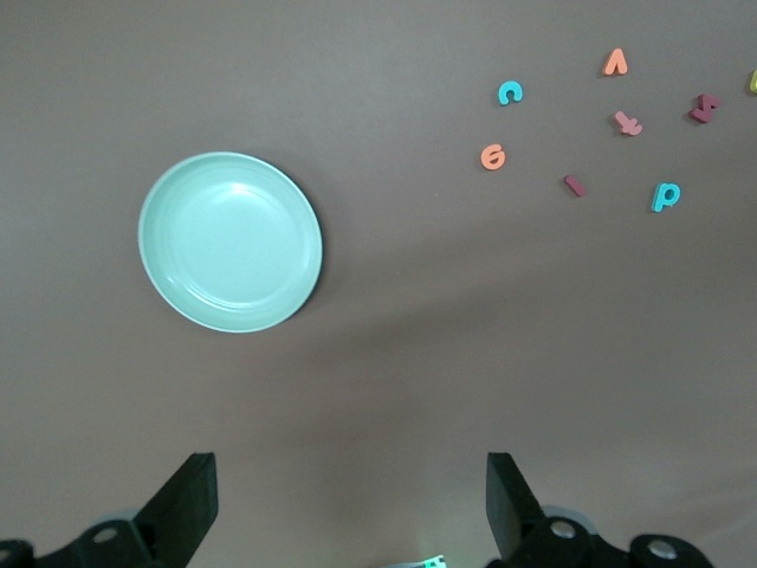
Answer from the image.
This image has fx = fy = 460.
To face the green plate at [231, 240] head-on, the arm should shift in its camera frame up.
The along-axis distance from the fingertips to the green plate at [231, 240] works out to 0.356 m.
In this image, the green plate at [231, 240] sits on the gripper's left.
